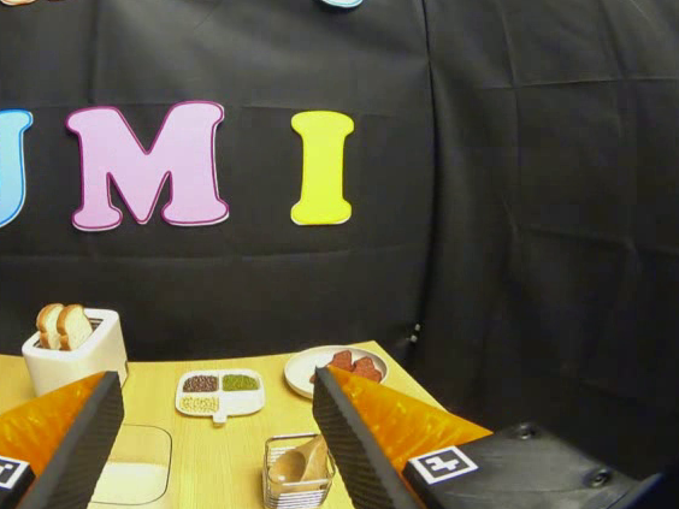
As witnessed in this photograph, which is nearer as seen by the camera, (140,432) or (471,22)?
(140,432)

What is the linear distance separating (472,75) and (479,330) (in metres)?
0.780

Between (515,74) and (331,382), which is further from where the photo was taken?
(515,74)

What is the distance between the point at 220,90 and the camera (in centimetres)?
77.4

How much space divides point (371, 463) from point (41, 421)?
0.311 ft

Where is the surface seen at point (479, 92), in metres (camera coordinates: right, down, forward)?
(0.428, -0.476, 0.946)

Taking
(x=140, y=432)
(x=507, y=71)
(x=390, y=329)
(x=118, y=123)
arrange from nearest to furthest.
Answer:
(x=140, y=432), (x=118, y=123), (x=507, y=71), (x=390, y=329)

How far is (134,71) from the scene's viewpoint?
67.1 cm

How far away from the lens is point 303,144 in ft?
2.912

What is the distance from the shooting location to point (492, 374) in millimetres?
954

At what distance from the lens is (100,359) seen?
0.525m

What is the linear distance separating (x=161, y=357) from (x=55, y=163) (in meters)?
0.579

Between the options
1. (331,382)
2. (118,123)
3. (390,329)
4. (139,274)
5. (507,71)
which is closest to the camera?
(331,382)

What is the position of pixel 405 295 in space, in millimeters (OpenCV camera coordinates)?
(195, 135, 1108)

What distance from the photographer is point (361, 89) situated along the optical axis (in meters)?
0.939

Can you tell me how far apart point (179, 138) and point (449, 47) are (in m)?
0.853

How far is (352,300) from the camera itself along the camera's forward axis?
102.4 cm

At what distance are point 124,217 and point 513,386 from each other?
1.081m

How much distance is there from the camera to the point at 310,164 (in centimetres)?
90.3

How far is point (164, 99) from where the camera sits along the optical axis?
2.356 ft

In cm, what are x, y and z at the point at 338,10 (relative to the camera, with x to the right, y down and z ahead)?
(5.6, -75.1, 87.9)

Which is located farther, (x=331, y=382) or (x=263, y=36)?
(x=263, y=36)

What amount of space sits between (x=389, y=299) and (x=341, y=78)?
67.9 centimetres
